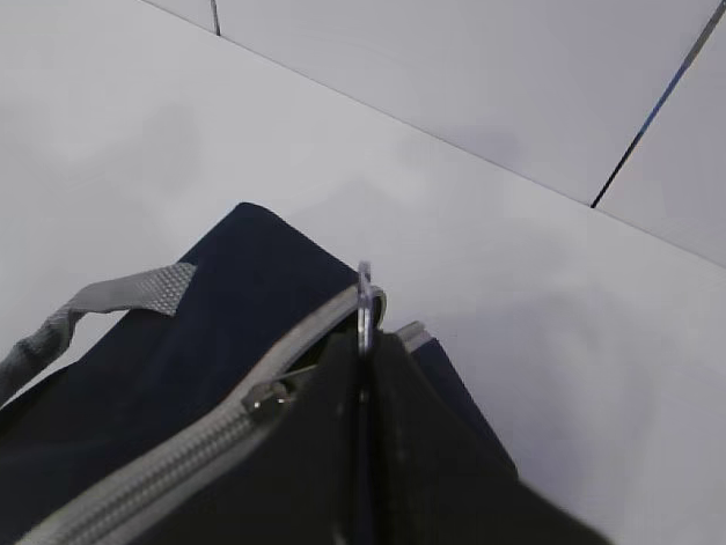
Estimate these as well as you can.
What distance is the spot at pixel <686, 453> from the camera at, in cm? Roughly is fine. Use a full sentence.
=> The z-distance from the camera to the spot at pixel <686, 453> is 37 centimetres.
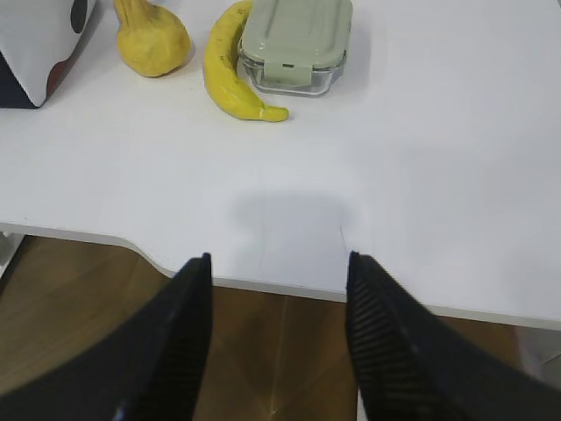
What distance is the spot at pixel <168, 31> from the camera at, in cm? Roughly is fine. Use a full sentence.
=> The z-distance from the camera to the spot at pixel <168, 31> is 43 centimetres.
